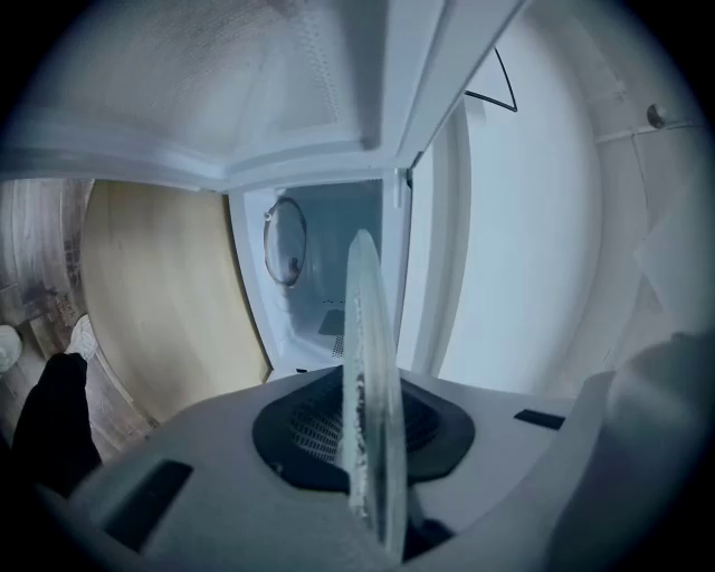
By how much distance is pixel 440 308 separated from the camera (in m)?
1.066

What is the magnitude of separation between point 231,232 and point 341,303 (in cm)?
33.2

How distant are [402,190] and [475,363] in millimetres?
1365

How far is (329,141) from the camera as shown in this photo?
11.2cm

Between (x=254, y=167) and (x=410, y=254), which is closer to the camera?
(x=254, y=167)

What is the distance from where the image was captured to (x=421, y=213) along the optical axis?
6.93 inches

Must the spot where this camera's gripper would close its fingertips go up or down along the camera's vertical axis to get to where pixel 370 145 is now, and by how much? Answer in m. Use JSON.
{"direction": "up", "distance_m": 0.163}

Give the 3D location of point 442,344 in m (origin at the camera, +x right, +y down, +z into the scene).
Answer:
(0.587, 0.416, 1.048)

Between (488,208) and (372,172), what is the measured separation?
937mm

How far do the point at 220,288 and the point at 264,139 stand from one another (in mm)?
203

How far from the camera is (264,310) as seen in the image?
0.829 ft

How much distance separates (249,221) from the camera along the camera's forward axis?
20.2 centimetres

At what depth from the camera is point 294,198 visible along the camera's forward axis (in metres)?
0.322

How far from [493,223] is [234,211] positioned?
1.094m

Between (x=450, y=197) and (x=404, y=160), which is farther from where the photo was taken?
(x=450, y=197)

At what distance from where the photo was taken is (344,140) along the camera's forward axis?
0.110 metres

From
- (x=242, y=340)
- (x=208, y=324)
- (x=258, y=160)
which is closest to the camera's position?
(x=258, y=160)

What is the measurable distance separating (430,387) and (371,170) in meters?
0.196

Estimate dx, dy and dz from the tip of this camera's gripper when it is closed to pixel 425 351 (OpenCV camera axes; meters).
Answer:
(0.504, 0.455, 1.064)

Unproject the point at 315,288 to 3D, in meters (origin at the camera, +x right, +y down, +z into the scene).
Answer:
(-0.121, 0.014, 0.481)

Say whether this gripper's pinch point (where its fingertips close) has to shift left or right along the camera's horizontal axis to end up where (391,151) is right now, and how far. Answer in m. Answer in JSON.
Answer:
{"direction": "right", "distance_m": 0.020}

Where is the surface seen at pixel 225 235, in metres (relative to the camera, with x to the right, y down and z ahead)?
(-0.193, -0.072, 0.205)

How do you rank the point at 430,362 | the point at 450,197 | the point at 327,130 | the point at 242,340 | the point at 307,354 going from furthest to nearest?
the point at 430,362 > the point at 450,197 > the point at 307,354 > the point at 242,340 > the point at 327,130

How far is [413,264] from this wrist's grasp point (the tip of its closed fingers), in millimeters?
133

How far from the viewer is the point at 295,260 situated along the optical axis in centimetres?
36.4

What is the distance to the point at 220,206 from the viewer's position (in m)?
0.188

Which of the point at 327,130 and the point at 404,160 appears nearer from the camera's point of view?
the point at 327,130
